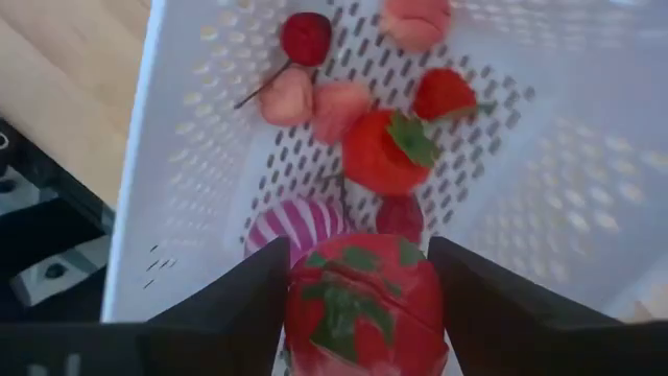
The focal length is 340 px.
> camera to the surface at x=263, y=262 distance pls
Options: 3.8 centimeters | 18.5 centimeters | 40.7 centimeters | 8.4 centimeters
8.4 centimeters
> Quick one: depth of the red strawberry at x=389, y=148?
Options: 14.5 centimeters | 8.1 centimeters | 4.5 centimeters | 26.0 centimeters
14.5 centimeters
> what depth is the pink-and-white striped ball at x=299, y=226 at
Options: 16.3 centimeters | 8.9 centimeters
16.3 centimeters
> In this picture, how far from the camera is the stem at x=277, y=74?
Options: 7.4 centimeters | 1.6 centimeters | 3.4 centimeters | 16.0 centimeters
16.0 centimeters
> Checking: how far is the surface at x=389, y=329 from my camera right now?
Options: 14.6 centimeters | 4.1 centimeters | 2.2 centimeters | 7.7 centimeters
7.7 centimeters
